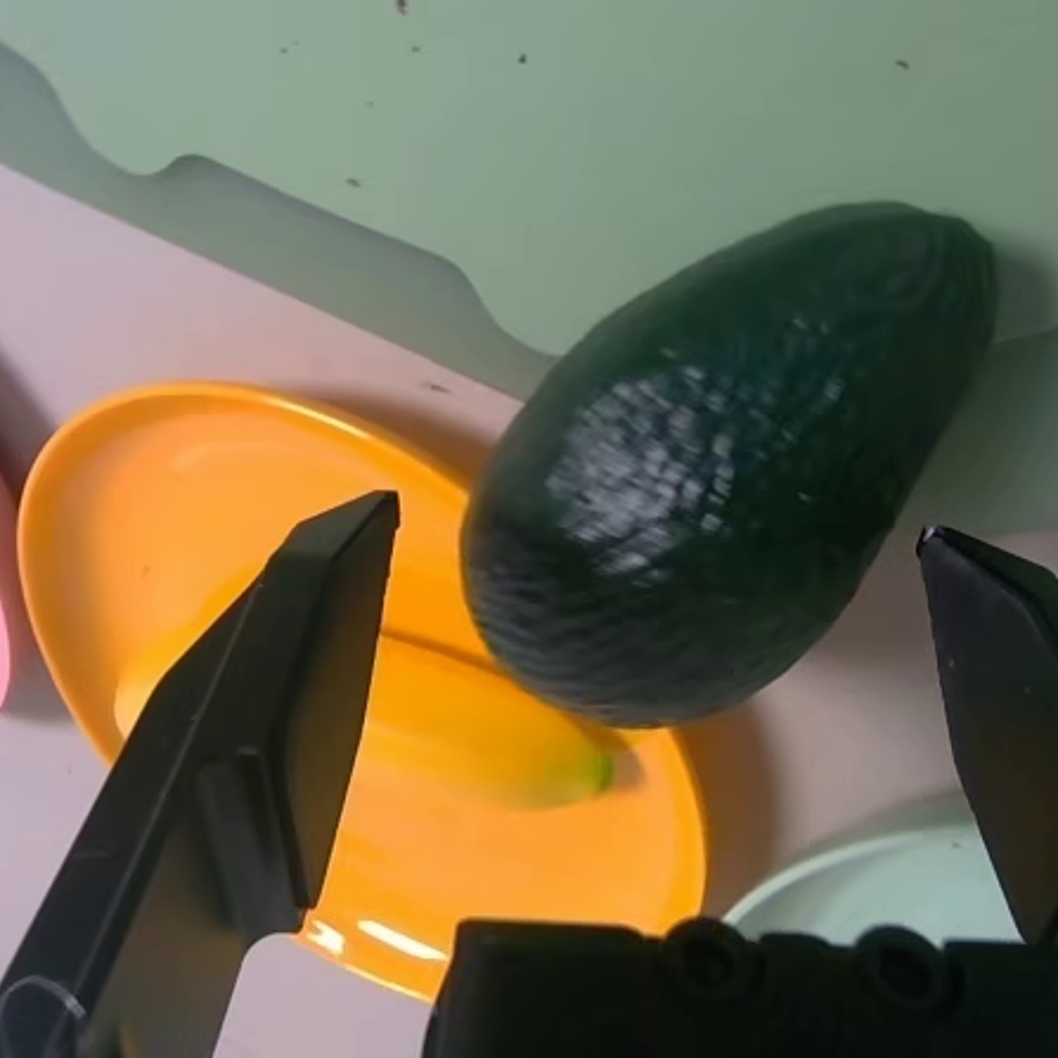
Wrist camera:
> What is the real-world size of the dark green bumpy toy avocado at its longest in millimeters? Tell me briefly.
Physically, the dark green bumpy toy avocado is about 87 mm in length.
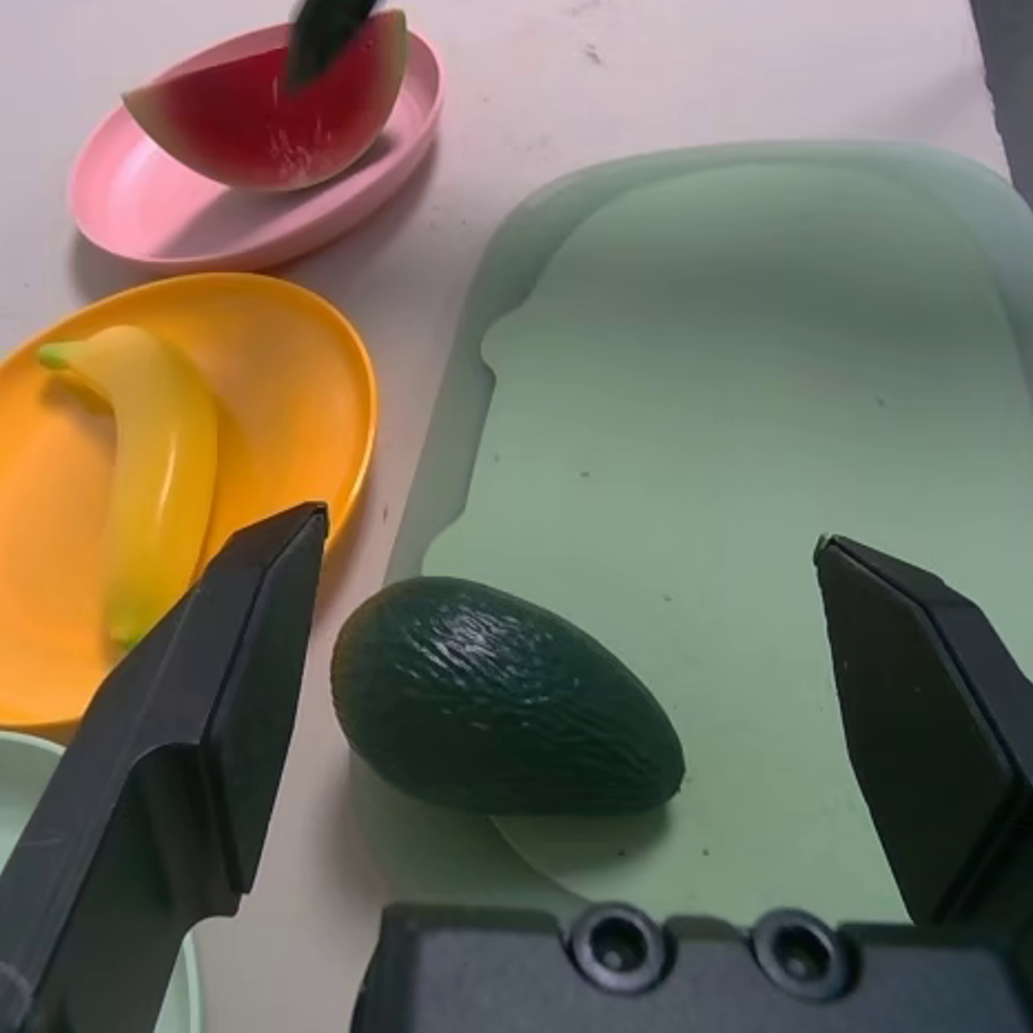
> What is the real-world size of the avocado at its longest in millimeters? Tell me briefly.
Physically, the avocado is about 90 mm in length.
